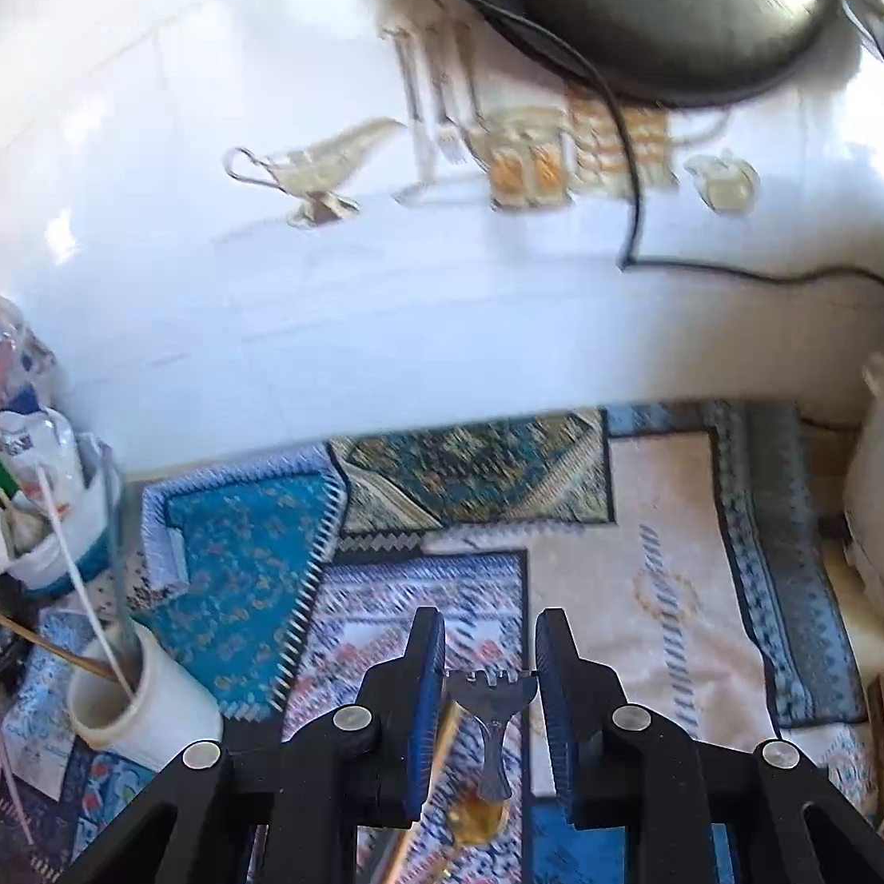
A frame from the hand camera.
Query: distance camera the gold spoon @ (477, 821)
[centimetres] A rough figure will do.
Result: 25 centimetres
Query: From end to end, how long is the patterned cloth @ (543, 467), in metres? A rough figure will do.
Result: 0.24 metres
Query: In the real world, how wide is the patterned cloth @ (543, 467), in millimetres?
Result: 86 millimetres
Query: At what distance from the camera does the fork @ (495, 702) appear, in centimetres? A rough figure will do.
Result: 13 centimetres
